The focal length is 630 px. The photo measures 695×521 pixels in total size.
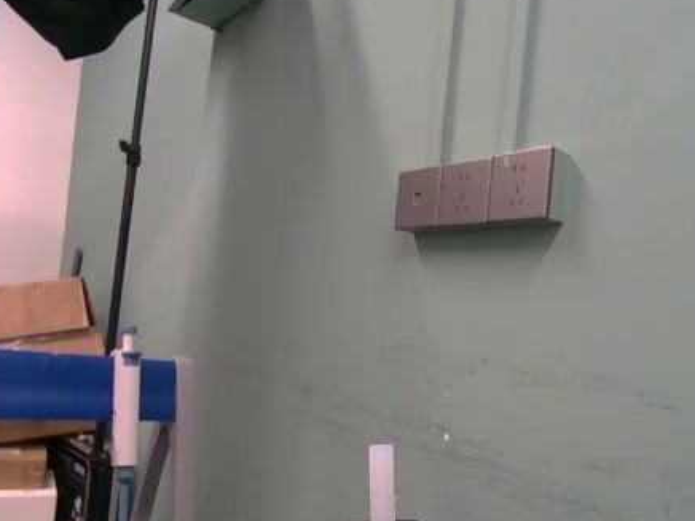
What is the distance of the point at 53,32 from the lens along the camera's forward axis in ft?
4.295

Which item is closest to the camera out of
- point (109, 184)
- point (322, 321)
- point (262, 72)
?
point (322, 321)

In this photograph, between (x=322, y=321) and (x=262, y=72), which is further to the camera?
(x=262, y=72)

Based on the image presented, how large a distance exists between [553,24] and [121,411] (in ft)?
2.278

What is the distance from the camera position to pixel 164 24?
190.1 cm

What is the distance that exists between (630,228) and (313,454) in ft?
2.151

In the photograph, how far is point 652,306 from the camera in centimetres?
66.5

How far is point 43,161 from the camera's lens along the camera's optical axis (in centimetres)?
252.0

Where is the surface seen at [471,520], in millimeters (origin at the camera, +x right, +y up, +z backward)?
(163, -343, -802)

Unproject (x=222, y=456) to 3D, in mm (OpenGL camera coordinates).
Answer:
(-272, -427, -1331)

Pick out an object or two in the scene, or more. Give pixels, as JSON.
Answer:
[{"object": "rod", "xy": [384, 483]}]

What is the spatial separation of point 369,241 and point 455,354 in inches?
10.43

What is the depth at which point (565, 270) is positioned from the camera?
755mm

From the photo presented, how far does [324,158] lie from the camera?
3.849 feet

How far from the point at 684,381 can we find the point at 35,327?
1.602 meters

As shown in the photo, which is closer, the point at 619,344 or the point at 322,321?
the point at 619,344

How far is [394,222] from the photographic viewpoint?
100.2 centimetres

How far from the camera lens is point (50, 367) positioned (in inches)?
24.41
